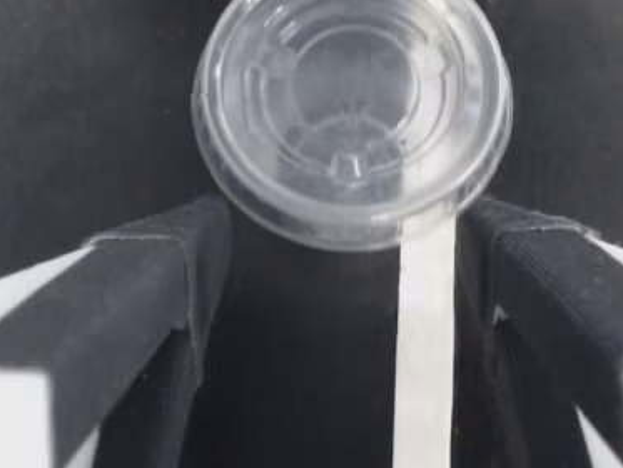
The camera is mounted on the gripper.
Judging by eye, the surface at <379, 415> is 0.169 m from the camera.
From the lens, the surface at <363, 422> is about 0.169 m away.
The range from the camera to the white tape strip located at <426, 408> is 0.169 m.
The distance from the camera to the surface at <271, 4> comes out to 0.163 m.
Measured from the camera, the surface at <451, 383> is 0.170 m away.
The camera sees the surface at <194, 112> at a depth of 0.183 m.
